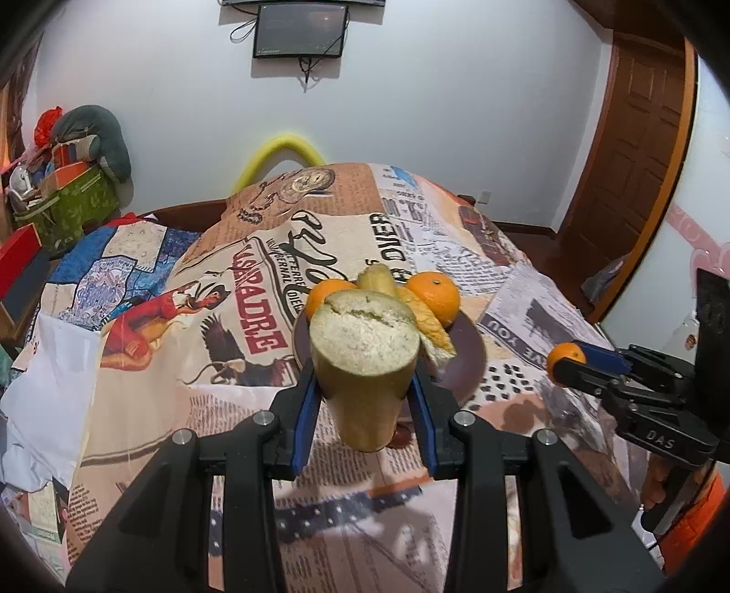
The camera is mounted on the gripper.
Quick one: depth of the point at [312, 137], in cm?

Roughly 122.1cm from the viewpoint.

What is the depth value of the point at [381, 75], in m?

Maybe 1.060m.

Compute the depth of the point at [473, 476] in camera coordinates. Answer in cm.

5.4cm.

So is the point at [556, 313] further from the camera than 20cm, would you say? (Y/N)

Y

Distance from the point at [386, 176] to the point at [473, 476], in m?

Around 0.648m.

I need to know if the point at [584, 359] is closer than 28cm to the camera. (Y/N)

Y

